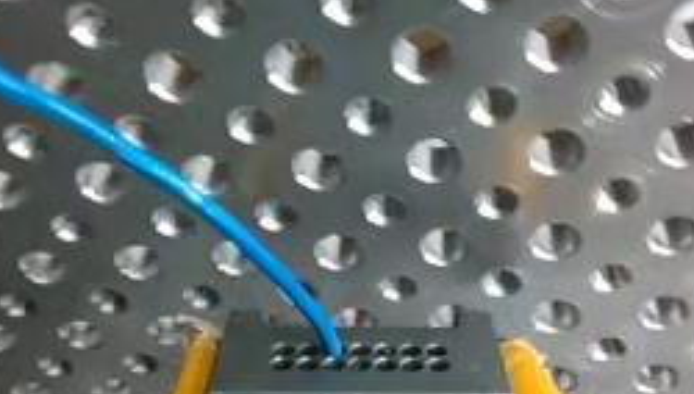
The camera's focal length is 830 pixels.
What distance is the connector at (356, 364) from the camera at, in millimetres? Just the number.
118

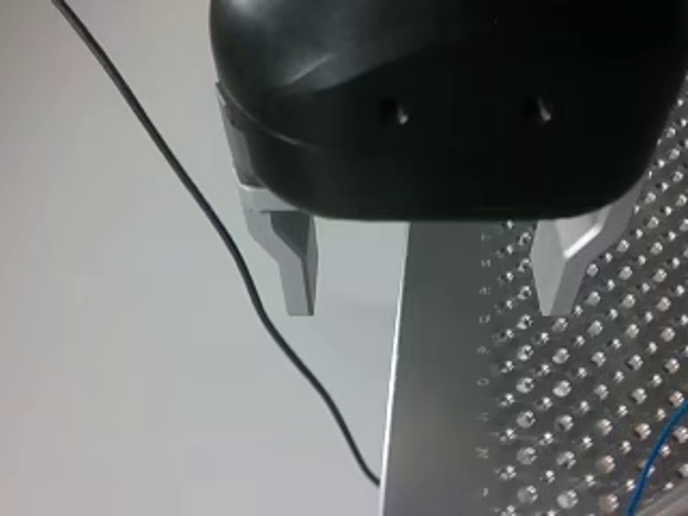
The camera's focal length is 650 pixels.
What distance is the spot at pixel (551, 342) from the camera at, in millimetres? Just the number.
371

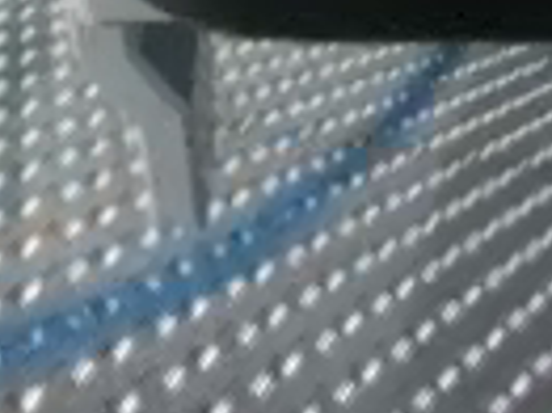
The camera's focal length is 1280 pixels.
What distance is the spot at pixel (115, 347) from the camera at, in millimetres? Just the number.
292

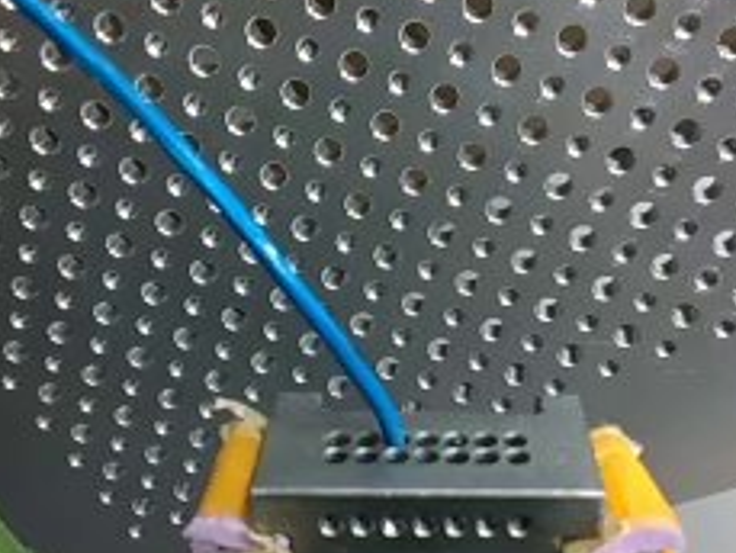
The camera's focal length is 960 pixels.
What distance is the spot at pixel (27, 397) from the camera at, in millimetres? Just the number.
364

